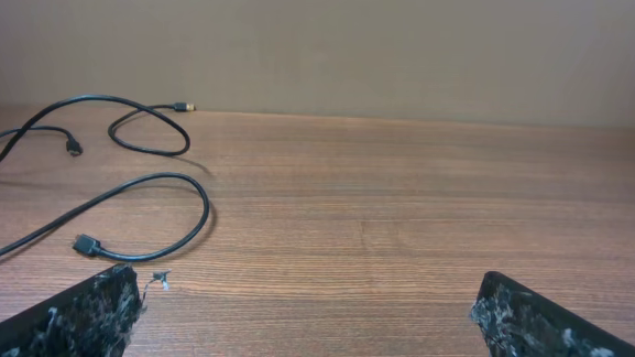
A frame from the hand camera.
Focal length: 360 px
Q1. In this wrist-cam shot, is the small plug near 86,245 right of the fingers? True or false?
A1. false

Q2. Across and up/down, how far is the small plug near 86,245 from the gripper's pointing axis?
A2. left 0.207 meters and down 0.140 meters

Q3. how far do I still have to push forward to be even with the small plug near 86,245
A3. roughly 0.184 meters

